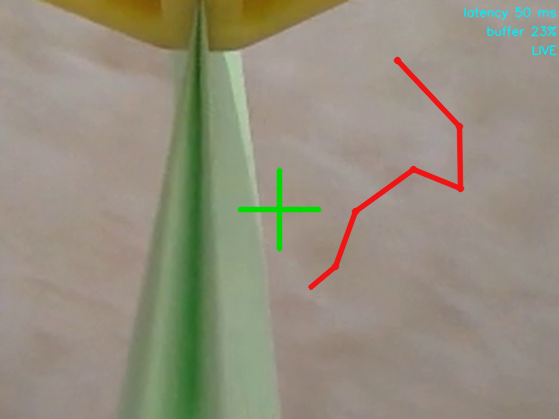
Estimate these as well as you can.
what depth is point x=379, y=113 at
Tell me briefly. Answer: Depth: 16.5 inches.
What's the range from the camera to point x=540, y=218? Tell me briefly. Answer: Its depth is about 18.7 inches.
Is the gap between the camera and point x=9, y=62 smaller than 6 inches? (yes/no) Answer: No
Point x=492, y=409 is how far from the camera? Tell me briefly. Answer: About 20.1 inches.
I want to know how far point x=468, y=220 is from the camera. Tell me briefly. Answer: The depth is 18.0 inches.
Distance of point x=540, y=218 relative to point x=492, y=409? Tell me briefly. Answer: I get 4.8 inches.
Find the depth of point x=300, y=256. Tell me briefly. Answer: Looks like 16.8 inches.
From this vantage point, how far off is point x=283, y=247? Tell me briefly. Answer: Somewhere near 16.7 inches.
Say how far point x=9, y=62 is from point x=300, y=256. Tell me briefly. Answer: ~6.6 inches
